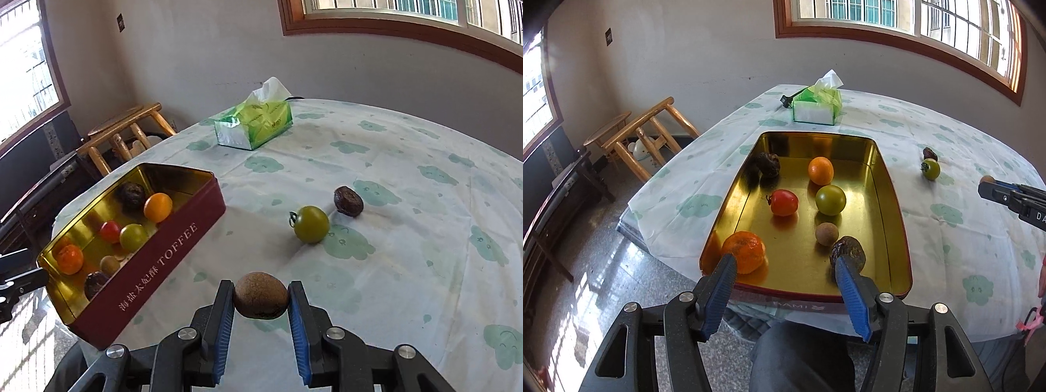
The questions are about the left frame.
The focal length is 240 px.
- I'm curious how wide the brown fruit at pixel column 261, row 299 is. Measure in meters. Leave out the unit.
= 0.026
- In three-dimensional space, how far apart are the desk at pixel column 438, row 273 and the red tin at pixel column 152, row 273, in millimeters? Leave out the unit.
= 281
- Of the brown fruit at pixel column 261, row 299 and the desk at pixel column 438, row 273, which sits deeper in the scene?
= desk
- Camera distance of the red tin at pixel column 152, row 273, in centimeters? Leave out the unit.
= 22.0
